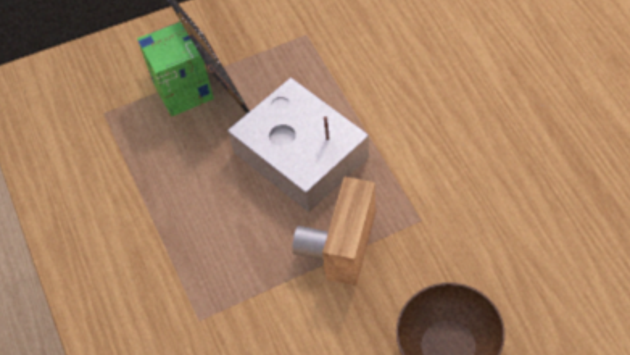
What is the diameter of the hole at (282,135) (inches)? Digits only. 1.1
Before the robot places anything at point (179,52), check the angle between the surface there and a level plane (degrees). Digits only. 1
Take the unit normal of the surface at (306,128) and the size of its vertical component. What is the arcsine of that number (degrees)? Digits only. 90
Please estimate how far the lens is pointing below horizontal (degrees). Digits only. 56
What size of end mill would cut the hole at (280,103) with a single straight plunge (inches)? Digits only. 0.7
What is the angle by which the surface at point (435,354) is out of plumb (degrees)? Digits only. 88
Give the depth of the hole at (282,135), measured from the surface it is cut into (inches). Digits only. 0.3
